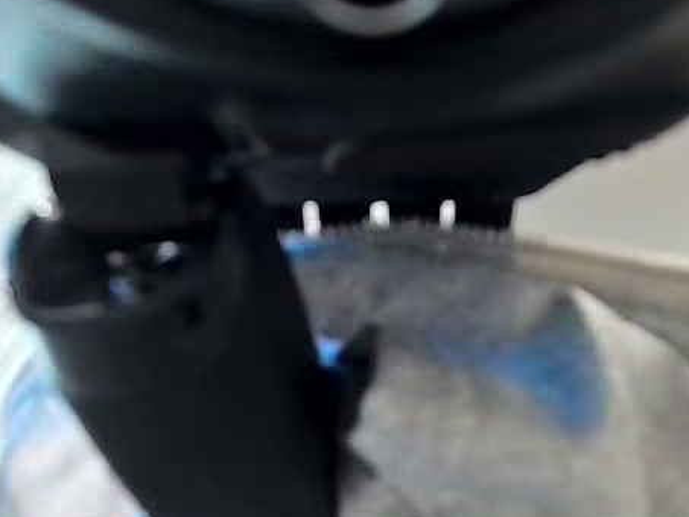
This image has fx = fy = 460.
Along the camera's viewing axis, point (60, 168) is 2.7 inches out.
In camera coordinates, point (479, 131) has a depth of 2.6 inches.
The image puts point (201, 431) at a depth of 3.2 inches.
